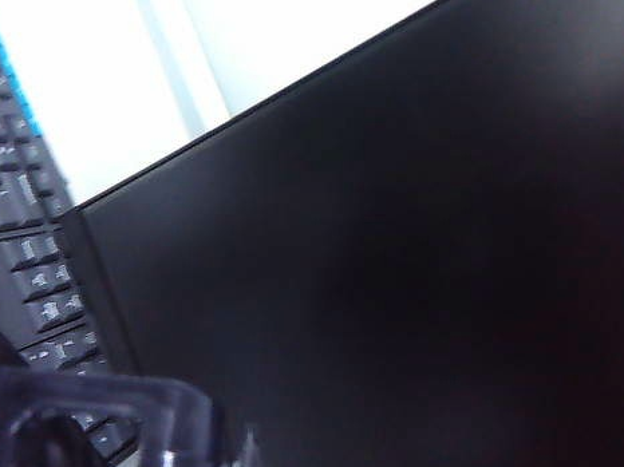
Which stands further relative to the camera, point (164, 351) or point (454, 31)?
point (164, 351)

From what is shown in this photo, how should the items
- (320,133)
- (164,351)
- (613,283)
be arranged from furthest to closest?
(164,351) → (320,133) → (613,283)

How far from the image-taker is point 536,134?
227 mm

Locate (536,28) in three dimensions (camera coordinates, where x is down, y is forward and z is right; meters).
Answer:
(-0.075, 0.224, 0.082)

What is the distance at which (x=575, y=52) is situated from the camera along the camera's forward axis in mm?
220

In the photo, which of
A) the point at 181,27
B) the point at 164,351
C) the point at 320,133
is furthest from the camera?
the point at 181,27

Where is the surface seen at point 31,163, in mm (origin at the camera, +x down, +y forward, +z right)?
(-48, 410, -193)

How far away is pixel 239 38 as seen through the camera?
0.505 m

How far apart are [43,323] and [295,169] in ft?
0.651

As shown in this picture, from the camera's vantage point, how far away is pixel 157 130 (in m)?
0.506

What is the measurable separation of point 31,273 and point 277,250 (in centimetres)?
18.6

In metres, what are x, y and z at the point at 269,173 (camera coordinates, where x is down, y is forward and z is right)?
(-0.027, 0.267, -0.019)

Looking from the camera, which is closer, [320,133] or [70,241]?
[320,133]

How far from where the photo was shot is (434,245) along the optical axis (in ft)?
0.799

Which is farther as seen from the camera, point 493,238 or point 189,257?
point 189,257

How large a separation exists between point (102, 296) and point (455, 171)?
18.7cm

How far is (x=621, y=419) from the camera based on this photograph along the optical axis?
22.6cm

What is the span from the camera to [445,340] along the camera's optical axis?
0.805 ft

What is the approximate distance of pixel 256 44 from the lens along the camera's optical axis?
50.2 cm

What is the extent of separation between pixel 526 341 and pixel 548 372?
1.3cm

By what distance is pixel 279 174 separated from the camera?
0.265 m

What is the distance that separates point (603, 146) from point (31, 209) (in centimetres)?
33.3

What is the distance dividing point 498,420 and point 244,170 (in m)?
0.145
